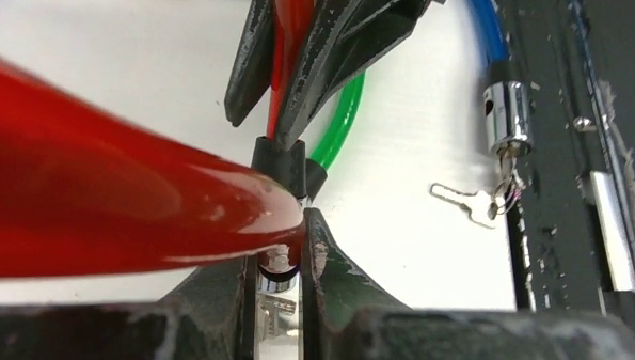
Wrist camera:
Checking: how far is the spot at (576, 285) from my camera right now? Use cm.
around 25.6 centimetres

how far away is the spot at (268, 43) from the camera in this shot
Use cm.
around 14.4 centimetres

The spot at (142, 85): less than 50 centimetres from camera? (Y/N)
Y

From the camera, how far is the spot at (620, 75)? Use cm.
around 31.0 centimetres

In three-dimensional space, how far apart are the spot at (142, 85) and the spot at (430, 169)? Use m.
around 0.182 metres

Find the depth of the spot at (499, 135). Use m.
around 0.266 metres

